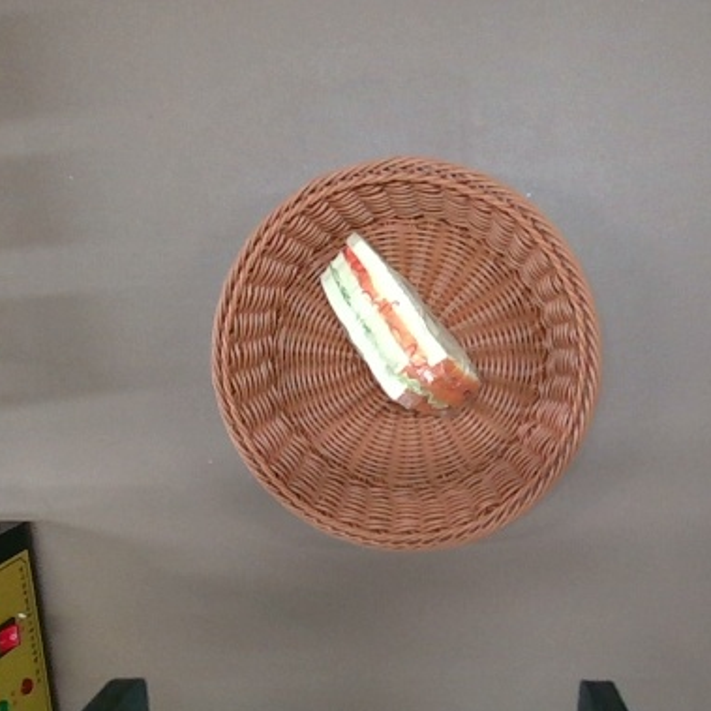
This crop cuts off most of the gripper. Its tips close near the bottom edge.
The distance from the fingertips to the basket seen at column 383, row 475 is 45cm.
